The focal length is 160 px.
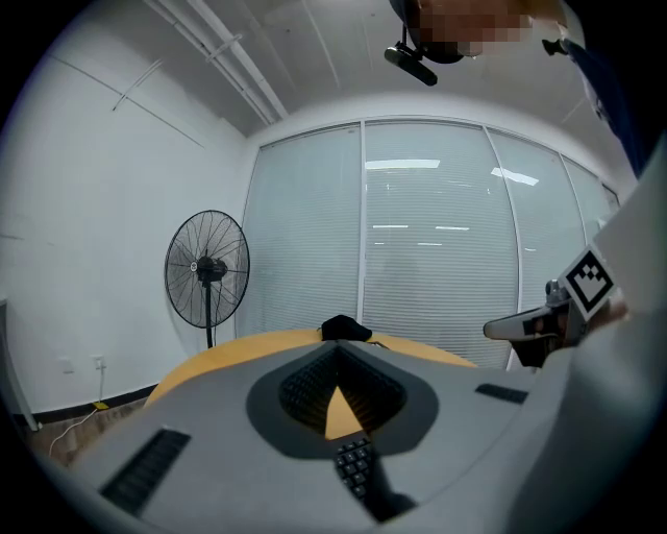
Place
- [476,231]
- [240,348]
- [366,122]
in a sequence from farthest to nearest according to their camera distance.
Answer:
[366,122]
[476,231]
[240,348]

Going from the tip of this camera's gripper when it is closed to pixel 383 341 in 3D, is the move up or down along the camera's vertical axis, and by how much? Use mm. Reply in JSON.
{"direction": "down", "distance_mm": 307}

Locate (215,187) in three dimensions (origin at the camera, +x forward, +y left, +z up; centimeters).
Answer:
(111.7, 107.4, 70.9)

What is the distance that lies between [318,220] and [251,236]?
23.87 inches

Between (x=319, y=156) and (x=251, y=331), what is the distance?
1525mm

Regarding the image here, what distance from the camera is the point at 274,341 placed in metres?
0.617

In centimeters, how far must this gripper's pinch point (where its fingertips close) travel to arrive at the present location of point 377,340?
69.7

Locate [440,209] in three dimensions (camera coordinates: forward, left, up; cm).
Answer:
(85.9, -66.9, 36.4)

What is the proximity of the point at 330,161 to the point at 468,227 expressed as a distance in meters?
1.086

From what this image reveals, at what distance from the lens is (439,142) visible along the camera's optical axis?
2.856 feet

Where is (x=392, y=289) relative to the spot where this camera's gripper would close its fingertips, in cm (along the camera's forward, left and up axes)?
(79.9, -33.6, -8.7)

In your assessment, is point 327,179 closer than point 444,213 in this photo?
No

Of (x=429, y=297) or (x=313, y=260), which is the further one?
(x=313, y=260)

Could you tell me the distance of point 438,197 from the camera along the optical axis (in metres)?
0.865

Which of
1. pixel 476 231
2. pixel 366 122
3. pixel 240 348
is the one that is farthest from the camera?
pixel 366 122

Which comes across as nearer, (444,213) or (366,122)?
(444,213)

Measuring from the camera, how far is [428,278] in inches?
33.59

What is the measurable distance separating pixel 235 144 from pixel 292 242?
135.0 centimetres

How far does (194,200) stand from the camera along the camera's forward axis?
953 mm

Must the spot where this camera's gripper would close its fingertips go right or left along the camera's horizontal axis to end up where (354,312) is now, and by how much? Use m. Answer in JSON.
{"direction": "right", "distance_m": 0.114}

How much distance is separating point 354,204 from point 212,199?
1.219 m

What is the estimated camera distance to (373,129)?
1.017m

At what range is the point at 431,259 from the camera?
2.813ft

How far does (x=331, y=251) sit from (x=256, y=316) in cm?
78.6

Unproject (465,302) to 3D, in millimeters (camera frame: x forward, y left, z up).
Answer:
(775, -783, -222)

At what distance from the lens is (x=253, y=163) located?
1285 millimetres

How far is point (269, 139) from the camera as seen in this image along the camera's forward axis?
127.5cm
